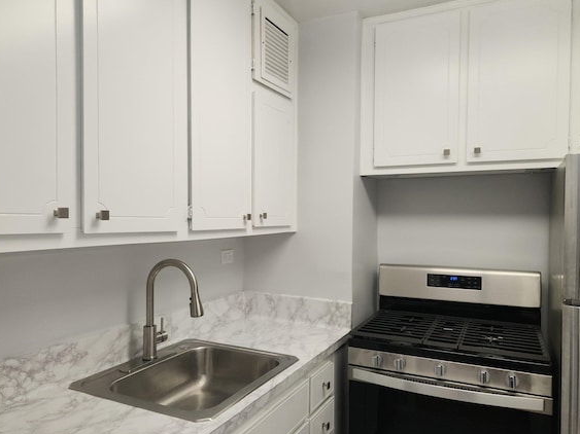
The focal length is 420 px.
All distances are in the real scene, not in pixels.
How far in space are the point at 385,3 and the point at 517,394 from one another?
1.84 m

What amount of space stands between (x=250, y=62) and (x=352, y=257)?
1058 millimetres

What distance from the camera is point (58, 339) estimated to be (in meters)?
1.40

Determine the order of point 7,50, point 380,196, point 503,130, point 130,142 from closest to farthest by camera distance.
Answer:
point 7,50
point 130,142
point 503,130
point 380,196

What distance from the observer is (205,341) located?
1.86m

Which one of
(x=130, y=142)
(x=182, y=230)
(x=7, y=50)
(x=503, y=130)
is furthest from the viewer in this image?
(x=503, y=130)

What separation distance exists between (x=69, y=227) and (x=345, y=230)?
1.38 metres

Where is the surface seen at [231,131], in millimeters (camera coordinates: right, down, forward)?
(-242, -353, 1743)

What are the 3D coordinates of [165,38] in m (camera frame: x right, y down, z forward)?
(-0.41, -0.58, 1.39)

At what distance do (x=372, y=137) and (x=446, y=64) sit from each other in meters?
0.49

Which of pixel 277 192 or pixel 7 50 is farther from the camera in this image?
pixel 277 192

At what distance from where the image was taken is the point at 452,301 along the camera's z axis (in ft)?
7.51

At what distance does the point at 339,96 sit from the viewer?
7.20ft

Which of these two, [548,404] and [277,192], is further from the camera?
[277,192]

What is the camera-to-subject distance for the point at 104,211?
3.80 ft

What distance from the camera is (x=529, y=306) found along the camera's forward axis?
2.13m

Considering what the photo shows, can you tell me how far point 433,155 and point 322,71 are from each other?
2.35 ft

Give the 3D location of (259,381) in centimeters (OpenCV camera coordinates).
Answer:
(-11, 56, 143)

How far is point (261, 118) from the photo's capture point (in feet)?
6.42

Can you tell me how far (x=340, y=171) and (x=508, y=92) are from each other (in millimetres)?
853

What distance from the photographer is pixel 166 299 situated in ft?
6.11

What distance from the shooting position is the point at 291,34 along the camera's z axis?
7.22 ft

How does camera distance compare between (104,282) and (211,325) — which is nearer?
(104,282)
